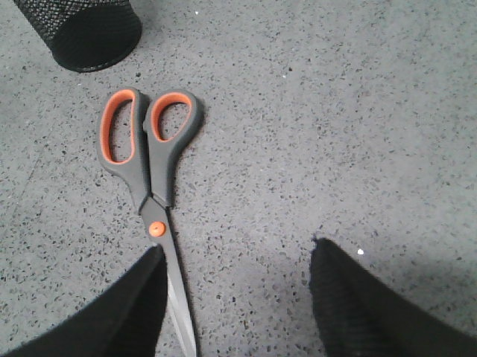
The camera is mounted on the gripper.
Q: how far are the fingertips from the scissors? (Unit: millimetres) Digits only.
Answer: 155
